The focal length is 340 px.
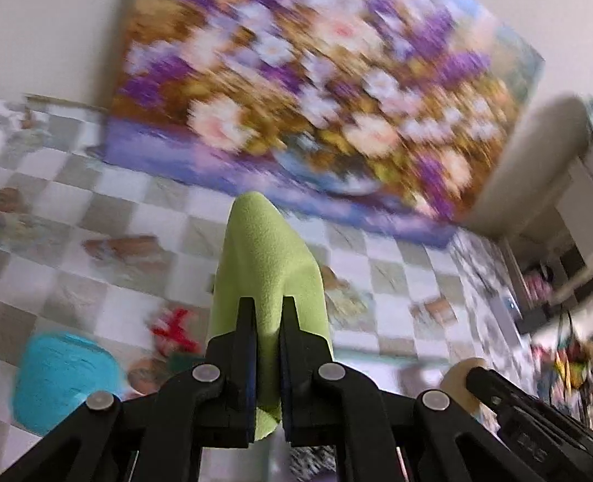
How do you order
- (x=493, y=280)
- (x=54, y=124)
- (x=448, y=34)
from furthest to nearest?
(x=493, y=280) > (x=54, y=124) > (x=448, y=34)

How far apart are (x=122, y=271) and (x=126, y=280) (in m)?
0.01

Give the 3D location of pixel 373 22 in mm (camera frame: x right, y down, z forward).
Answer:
(104, -270, 355)

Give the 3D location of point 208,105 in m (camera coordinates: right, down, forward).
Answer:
(-0.110, -0.173, 0.396)

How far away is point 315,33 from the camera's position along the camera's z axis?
35.8 cm

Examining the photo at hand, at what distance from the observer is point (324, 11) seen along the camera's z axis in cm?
34.2

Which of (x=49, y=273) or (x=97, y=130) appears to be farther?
(x=97, y=130)

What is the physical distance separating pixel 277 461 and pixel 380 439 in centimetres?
30.2

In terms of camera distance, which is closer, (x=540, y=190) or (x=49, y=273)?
(x=49, y=273)

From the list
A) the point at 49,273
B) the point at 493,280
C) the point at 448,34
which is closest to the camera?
the point at 49,273

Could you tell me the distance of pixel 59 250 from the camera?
32.6 cm

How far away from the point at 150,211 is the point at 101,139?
16.2 centimetres

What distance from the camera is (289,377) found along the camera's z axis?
7.6 cm

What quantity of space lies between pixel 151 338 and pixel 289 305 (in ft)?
0.88

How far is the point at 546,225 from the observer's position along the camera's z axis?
2.353ft

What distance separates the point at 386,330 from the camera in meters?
0.44

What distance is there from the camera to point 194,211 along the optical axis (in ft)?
1.43

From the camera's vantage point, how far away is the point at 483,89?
418 millimetres

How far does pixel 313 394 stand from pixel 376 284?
0.42 meters

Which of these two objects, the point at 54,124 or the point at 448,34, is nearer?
the point at 448,34

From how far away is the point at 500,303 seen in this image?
544 millimetres

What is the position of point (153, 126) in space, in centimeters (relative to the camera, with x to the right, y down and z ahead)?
(-18.8, -15.2, 40.1)

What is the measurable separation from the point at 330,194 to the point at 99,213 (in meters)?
0.32
